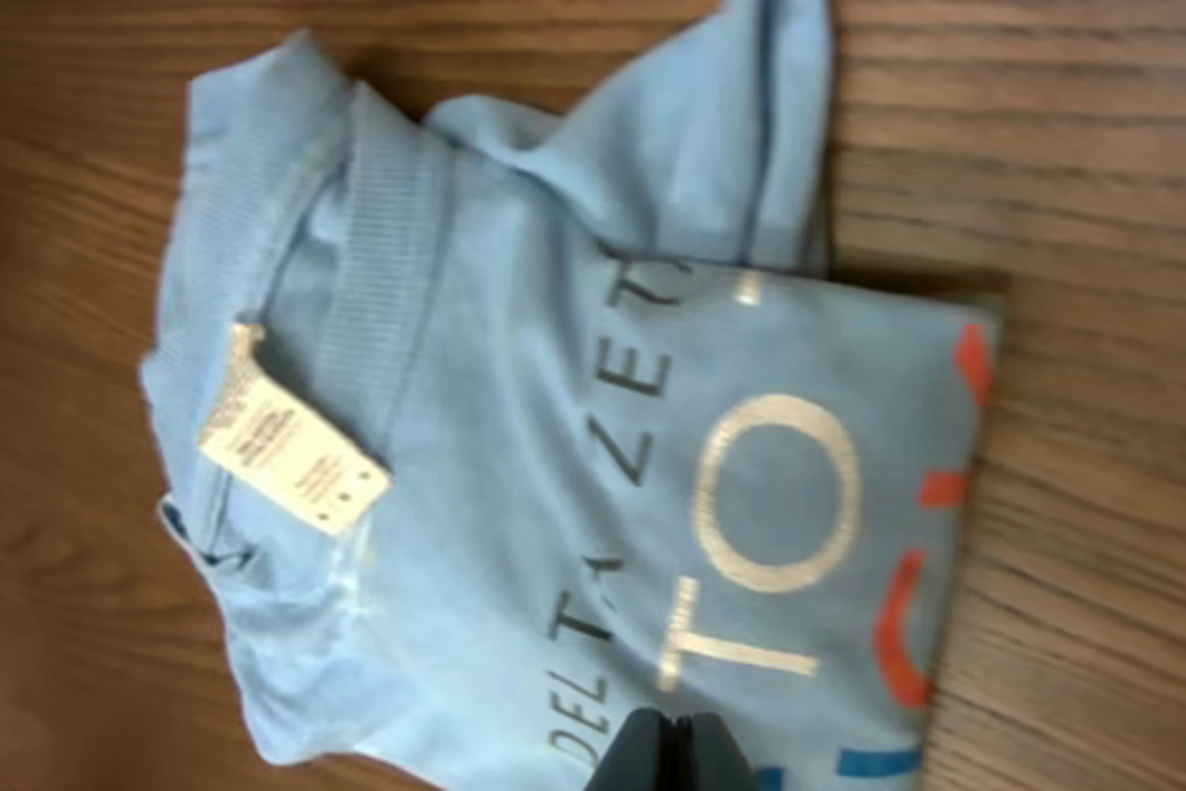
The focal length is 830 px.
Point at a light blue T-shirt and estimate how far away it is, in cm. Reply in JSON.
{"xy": [665, 422], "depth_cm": 16.8}
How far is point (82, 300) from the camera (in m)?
0.293
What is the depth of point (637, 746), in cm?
8.1
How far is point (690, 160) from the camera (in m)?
0.173
